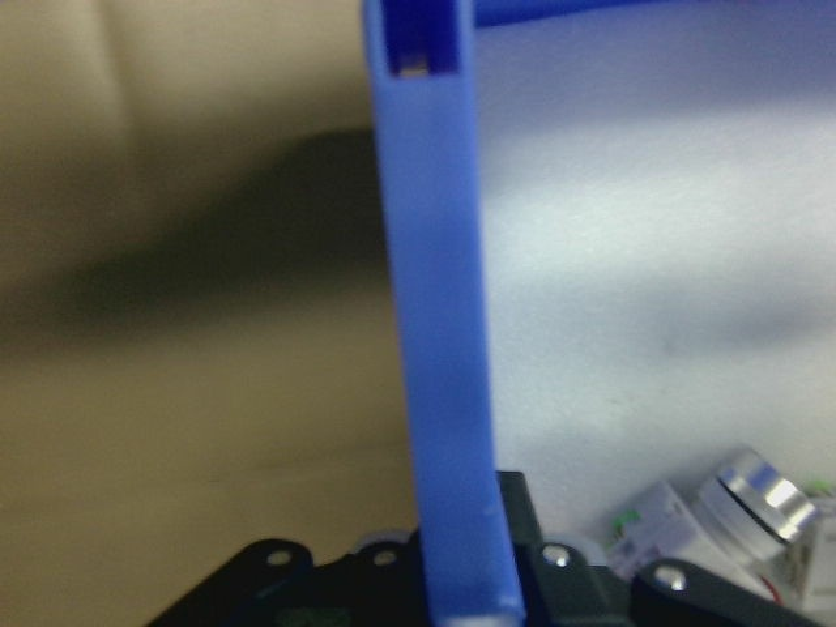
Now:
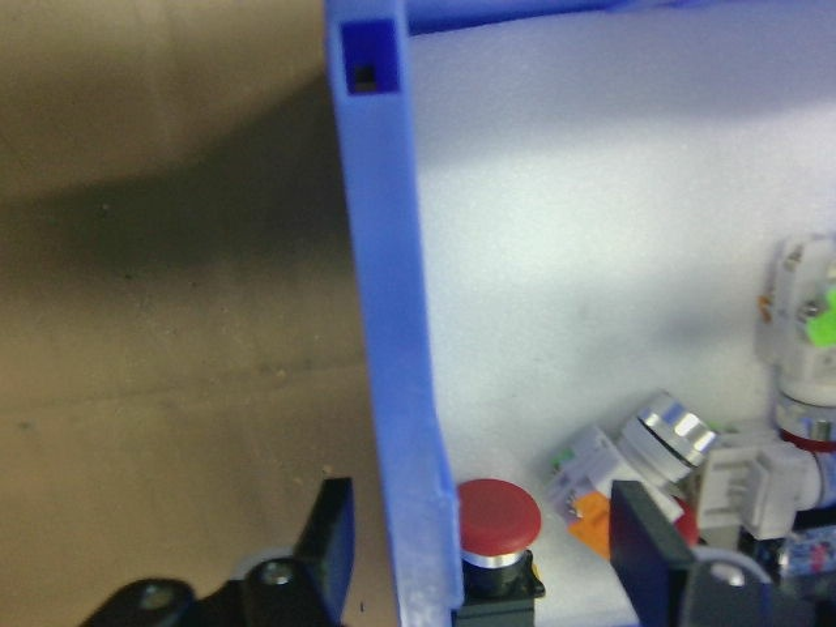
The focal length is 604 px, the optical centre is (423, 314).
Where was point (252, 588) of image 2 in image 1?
on the gripper
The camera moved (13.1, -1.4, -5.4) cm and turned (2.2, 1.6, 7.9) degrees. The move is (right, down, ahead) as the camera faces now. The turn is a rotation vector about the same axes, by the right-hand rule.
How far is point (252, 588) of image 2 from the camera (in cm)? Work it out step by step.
Same point in image 1: it moves with the camera, so can't triangulate
Depth by eye ≈ 10.8 cm
